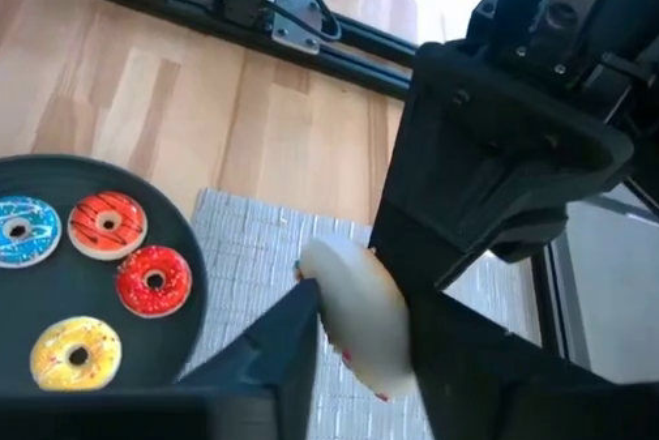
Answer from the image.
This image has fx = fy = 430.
(1) Which is farther from the spot the photo was taken from, the red donut @ (153, 273) or the small white donut @ (364, 304)?
Solution: The red donut.
(2) is the red donut @ (153, 273) thinner than 5 in across
Write 1 for yes and 0 for no.
Solution: 1
(3) Would the small white donut @ (364, 304) make it through a 2 in-wide passage? Write 1 for yes and 0 for no.
Solution: 1
